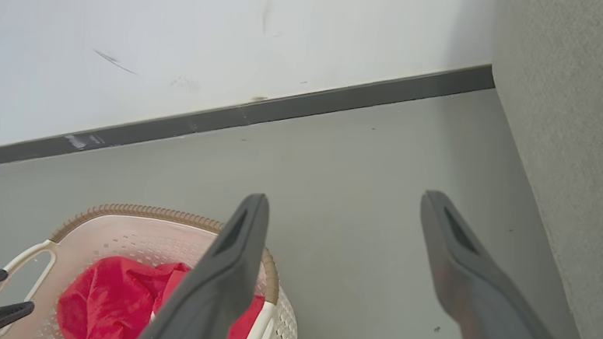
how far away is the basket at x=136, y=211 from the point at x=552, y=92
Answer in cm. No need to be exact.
40 centimetres
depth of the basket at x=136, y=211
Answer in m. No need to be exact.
0.42 metres
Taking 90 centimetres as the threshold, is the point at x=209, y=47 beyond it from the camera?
no
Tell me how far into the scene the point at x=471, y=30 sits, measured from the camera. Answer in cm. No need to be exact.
51 centimetres
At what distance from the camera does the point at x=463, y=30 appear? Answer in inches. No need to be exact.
20 inches
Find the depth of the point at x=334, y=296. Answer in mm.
458 millimetres
